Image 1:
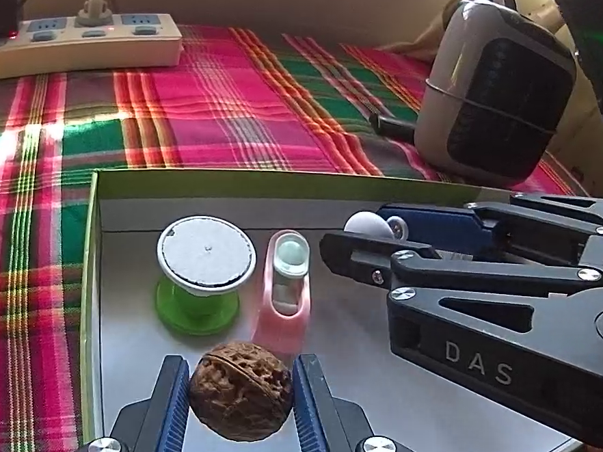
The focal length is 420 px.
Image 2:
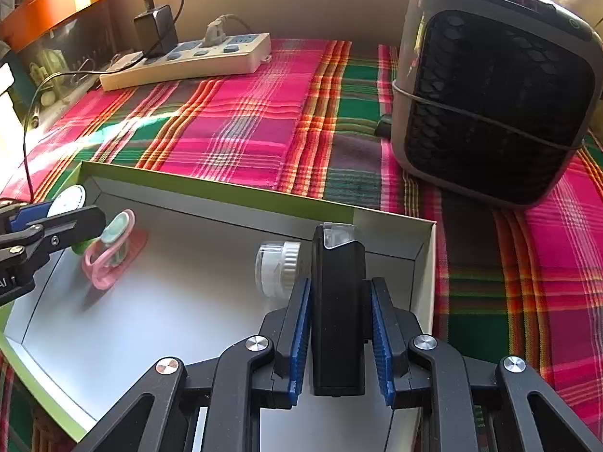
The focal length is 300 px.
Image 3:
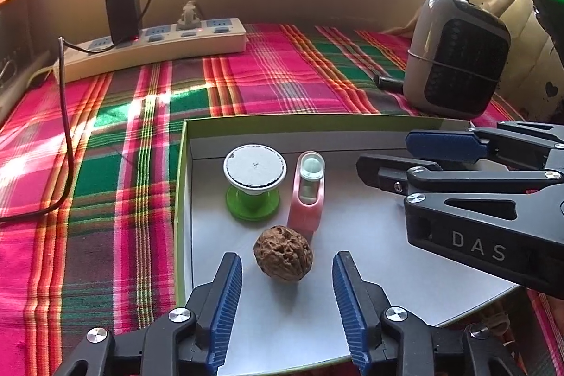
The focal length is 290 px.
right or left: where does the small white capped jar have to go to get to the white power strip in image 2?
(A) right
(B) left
(B) left
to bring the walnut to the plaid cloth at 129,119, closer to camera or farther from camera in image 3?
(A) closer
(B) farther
(B) farther
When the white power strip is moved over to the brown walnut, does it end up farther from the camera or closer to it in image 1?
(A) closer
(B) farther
(A) closer
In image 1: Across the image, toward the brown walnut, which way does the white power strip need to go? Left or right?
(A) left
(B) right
(B) right
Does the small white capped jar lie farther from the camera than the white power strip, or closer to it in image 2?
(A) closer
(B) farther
(A) closer
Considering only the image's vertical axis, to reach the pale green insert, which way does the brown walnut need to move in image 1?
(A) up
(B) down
(A) up
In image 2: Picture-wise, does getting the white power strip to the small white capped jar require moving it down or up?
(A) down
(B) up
(A) down
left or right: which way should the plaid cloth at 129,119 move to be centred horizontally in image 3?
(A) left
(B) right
(B) right
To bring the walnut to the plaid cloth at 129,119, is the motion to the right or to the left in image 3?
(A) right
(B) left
(B) left
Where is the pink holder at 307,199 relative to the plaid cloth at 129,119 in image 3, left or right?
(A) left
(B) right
(B) right
